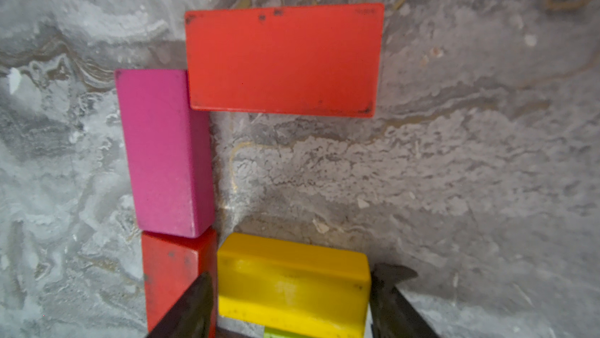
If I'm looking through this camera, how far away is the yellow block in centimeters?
Approximately 8.8 cm
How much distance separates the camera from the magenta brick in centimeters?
Approximately 8.6 cm
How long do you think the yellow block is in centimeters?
Approximately 5.6 cm
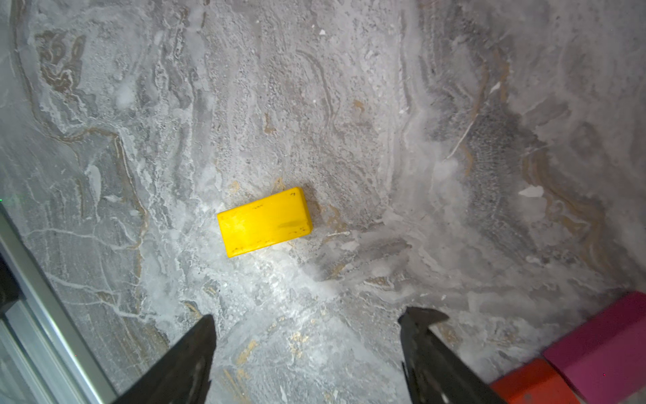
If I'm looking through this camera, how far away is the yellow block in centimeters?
Approximately 14.6 cm
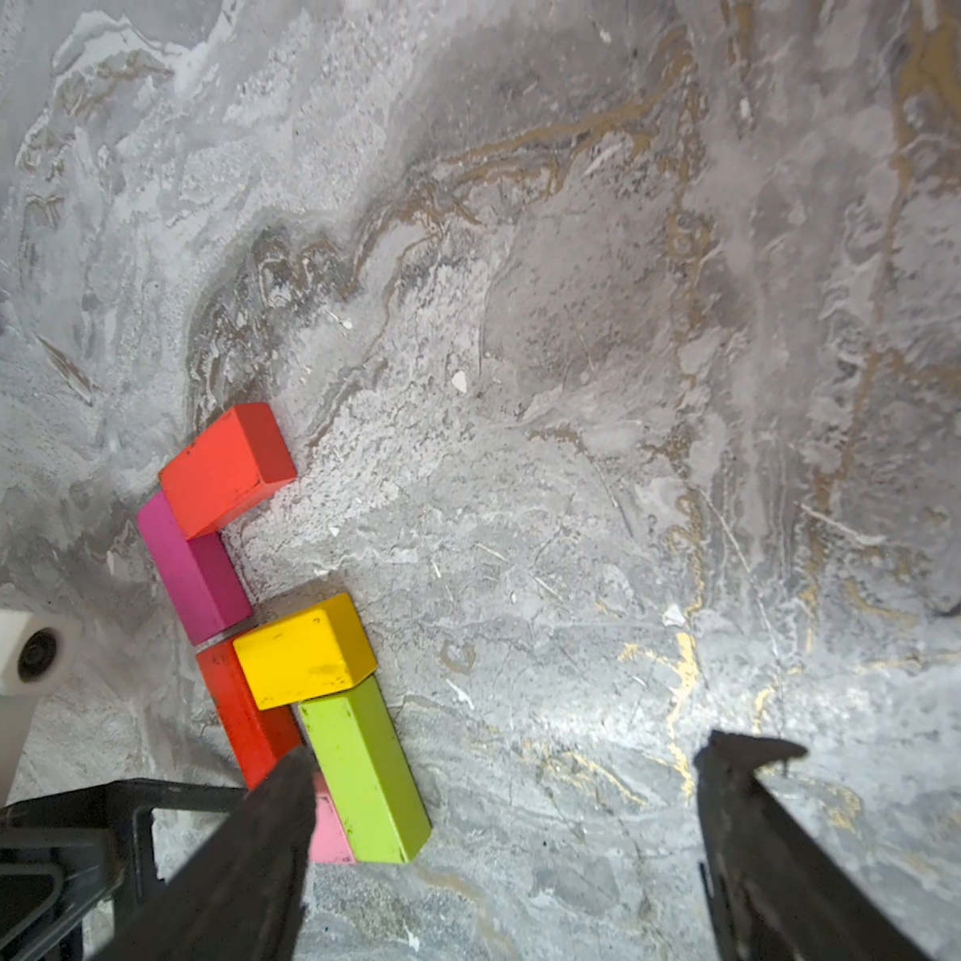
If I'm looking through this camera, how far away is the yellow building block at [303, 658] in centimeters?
Approximately 20.2 cm
